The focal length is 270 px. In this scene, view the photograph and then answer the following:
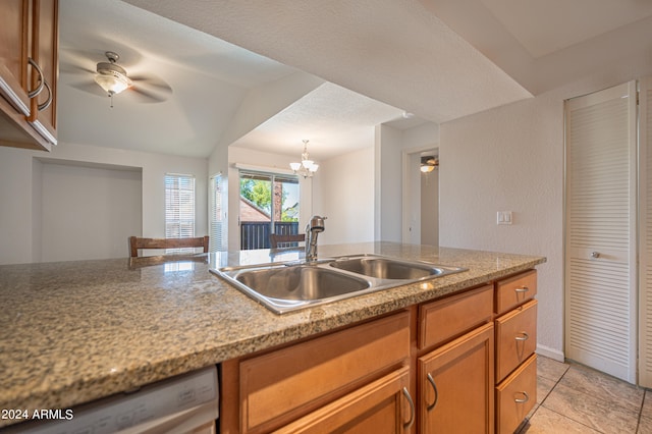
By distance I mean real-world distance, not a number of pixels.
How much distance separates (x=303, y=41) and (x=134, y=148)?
181 inches

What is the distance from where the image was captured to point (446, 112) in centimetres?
239

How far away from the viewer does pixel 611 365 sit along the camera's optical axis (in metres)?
1.78

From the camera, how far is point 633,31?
1.73m

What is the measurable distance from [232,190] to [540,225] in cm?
400

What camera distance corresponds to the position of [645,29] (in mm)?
1686

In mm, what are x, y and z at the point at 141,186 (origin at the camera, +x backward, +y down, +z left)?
(-5285, -594, 3657)

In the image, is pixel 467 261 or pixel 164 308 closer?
pixel 164 308

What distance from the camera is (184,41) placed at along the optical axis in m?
2.64

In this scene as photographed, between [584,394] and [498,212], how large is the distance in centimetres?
129

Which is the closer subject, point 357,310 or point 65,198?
point 357,310

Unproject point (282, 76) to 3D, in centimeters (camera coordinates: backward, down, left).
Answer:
(-310, -162, 50)

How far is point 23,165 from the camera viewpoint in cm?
380

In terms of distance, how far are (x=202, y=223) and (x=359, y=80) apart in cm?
468

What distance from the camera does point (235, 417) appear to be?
0.50 metres

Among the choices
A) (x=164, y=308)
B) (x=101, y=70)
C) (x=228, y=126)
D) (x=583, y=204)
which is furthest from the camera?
(x=228, y=126)

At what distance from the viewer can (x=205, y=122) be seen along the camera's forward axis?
431cm

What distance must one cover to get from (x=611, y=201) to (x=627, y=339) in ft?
2.95

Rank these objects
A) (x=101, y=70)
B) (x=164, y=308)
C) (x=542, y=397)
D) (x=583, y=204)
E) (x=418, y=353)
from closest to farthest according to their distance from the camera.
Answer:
1. (x=164, y=308)
2. (x=418, y=353)
3. (x=542, y=397)
4. (x=583, y=204)
5. (x=101, y=70)

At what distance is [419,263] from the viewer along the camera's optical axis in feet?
4.03

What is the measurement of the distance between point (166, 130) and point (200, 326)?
476 cm

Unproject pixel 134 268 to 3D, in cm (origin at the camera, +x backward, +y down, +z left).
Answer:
(-110, 21, 78)
